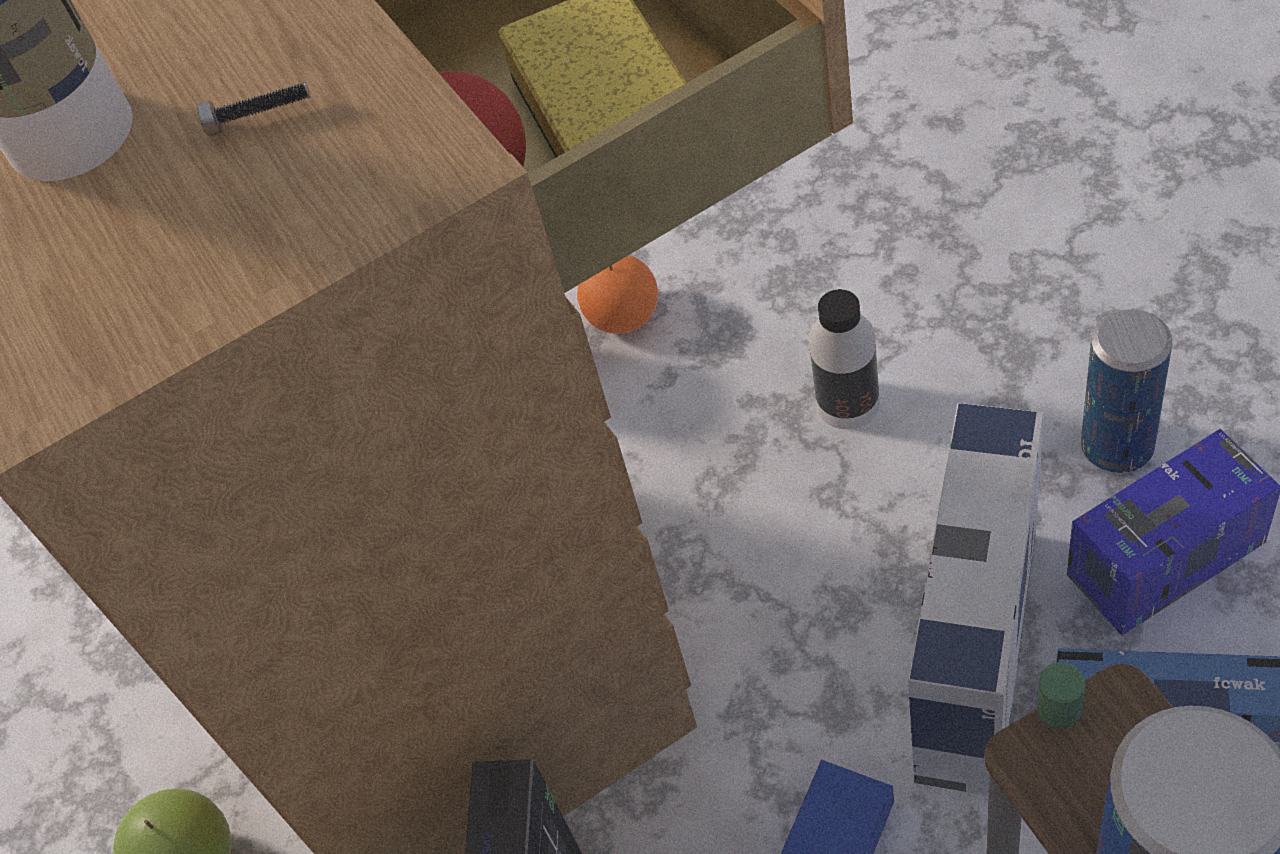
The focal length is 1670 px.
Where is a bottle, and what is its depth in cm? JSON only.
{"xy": [844, 362], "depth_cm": 121.6}
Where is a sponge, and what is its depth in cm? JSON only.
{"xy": [586, 67], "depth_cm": 84.4}
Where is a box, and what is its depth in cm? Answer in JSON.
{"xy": [1171, 530], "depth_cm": 110.9}
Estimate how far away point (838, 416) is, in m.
1.273
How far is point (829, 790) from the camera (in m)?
1.093
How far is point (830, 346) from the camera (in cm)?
121.2
